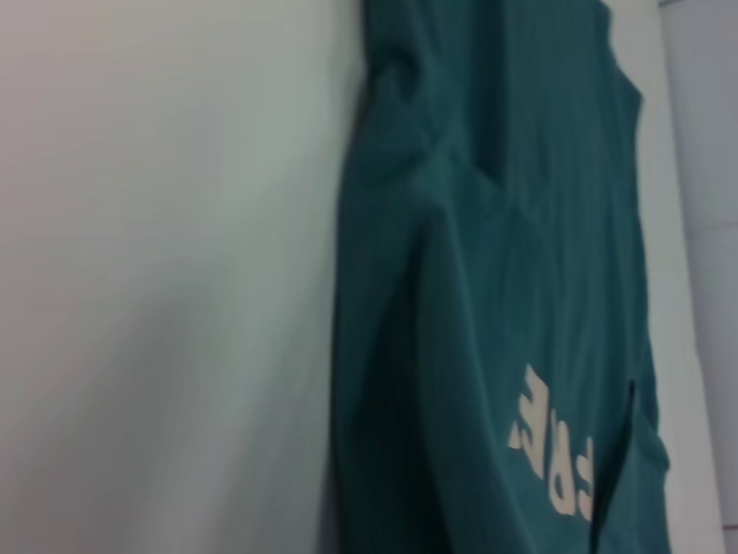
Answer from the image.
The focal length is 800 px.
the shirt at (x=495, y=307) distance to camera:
32.3 centimetres.
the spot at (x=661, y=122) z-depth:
101.7 centimetres.
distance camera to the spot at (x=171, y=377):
17.4 centimetres.
